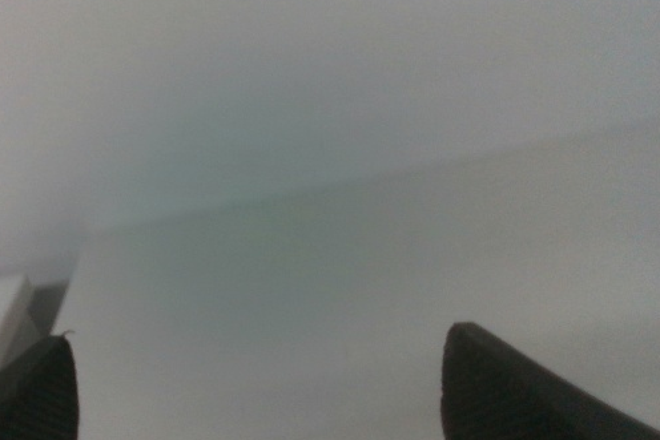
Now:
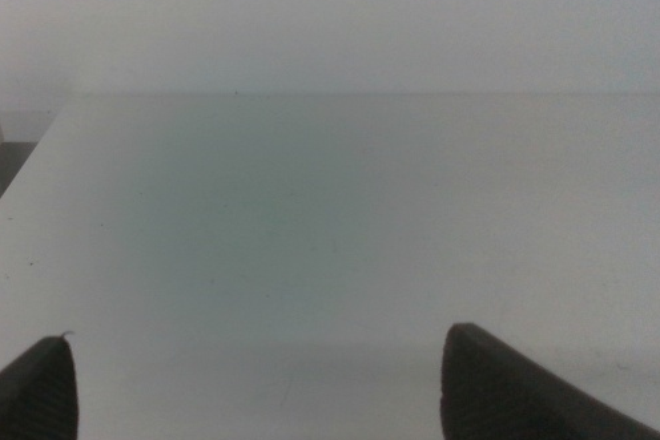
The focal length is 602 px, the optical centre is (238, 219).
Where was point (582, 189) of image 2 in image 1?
[563, 248]
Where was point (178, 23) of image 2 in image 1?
[171, 161]
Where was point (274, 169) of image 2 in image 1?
[282, 282]
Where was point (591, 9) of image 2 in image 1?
[537, 71]
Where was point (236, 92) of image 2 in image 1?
[234, 207]
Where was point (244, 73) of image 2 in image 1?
[238, 190]
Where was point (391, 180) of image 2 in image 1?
[388, 272]
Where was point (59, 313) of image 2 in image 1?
out of view
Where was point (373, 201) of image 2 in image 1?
[375, 299]
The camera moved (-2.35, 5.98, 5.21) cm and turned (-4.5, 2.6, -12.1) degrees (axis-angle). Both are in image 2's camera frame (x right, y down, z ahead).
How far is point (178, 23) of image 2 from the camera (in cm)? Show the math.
In image 1: (171, 161)
Lens distortion: small
Corrected for the turn = (171, 161) rotated by (4.5, -2.6, 12.1) degrees = (161, 97)
Disparity in y = 97 − 23 = 74 px
Pixels from centre = 97 − 219 = -122 px
Depth = (focal length × move down − pixels from centre × move ahead) ÷ disparity = (602 × 5.98 − (-122) × 5.21) ÷ 74 = (3599.96 − (-635.62)) ÷ 74 = 4235.58 ÷ 74 = 57.2 cm
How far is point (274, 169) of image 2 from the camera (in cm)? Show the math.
In image 1: (282, 282)
Lens distortion: small
Corrected for the turn = (282, 282) rotated by (4.5, -2.6, 12.1) degrees = (246, 240)
Disparity in y = 240 − 169 = 71 px
Pixels from centre = 240 − 219 = 21 px
Depth = (focal length × move down − pixels from centre × move ahead) ÷ disparity = (602 × 5.98 − 21 × 5.21) ÷ 71 = (3599.96 − 109.41) ÷ 71 = 3490.55 ÷ 71 = 49.2 cm
